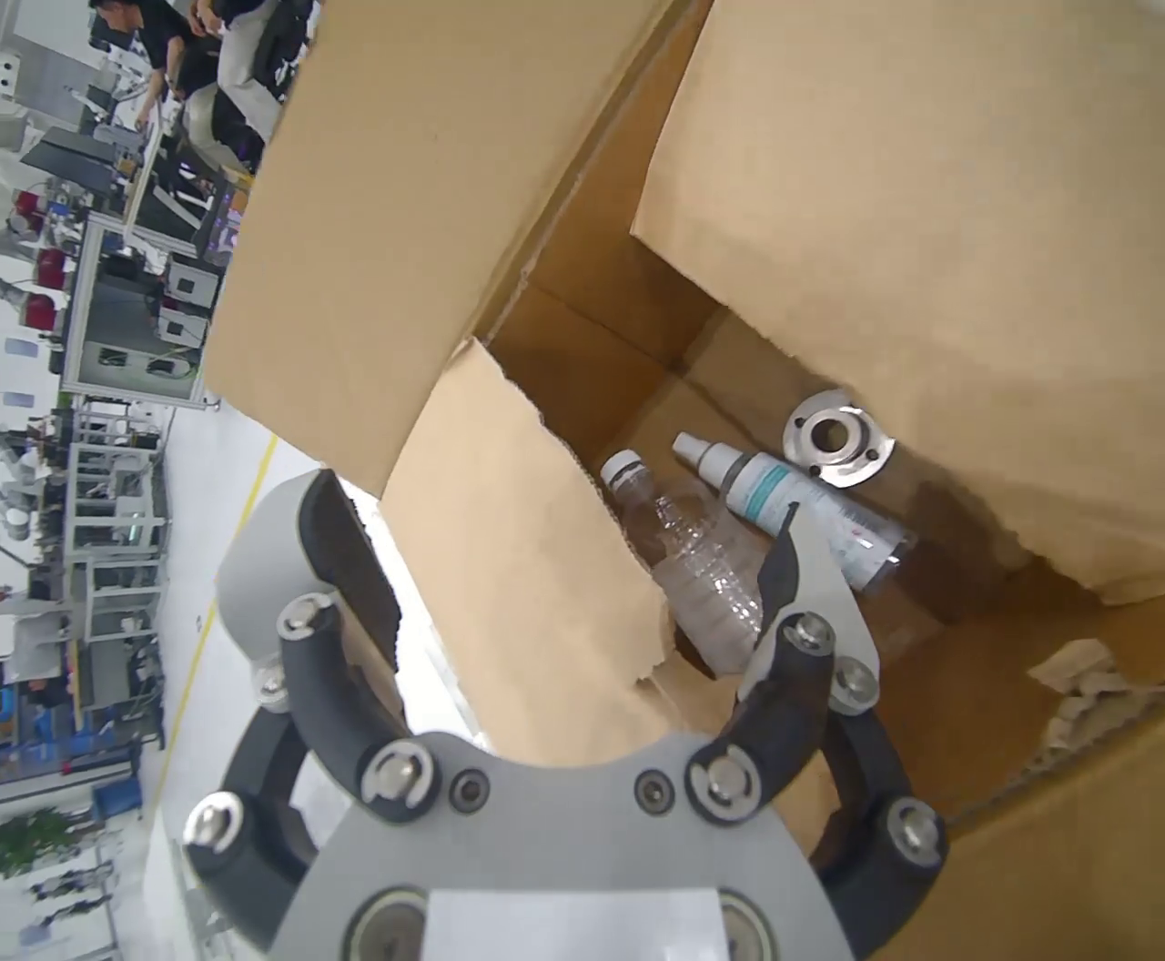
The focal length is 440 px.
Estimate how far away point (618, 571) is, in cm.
14.8
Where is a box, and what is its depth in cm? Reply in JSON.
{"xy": [507, 168], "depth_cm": 18.3}
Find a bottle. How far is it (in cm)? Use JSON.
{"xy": [758, 485], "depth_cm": 24.4}
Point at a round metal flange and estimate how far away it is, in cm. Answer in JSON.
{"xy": [831, 439], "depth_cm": 24.5}
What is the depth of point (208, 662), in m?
2.823
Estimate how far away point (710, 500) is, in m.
0.280
